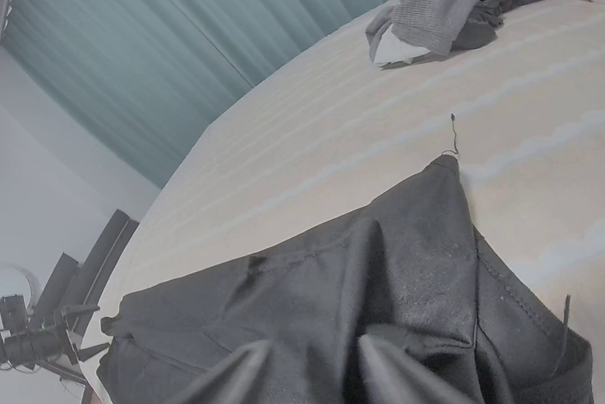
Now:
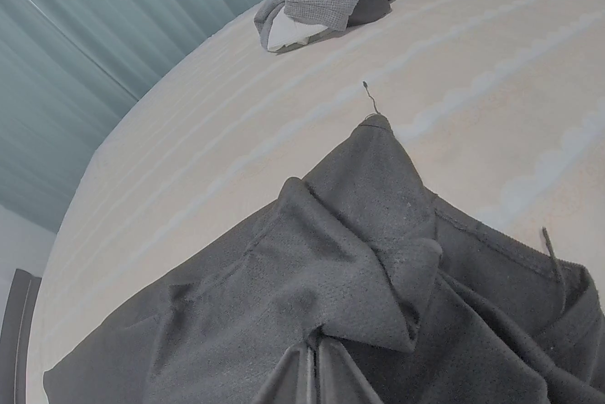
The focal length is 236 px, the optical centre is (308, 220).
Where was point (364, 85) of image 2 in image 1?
[452, 117]
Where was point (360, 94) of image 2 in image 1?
[446, 126]
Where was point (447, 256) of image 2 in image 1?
[472, 295]
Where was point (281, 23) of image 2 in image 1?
[388, 40]
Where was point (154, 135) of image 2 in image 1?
[264, 125]
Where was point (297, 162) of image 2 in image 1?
[377, 181]
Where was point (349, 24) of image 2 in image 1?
[453, 49]
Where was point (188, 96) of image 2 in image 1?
[298, 94]
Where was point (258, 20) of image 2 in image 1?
[369, 32]
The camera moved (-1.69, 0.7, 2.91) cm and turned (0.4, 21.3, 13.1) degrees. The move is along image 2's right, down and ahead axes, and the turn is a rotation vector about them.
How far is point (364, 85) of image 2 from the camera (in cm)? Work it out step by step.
Same point in image 1: (452, 117)
Lens distortion: too large to triangulate
Depth by eye ≈ 18.3 cm
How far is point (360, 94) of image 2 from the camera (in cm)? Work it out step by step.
Same point in image 1: (446, 126)
Lens distortion: too large to triangulate
Depth by eye ≈ 18.2 cm
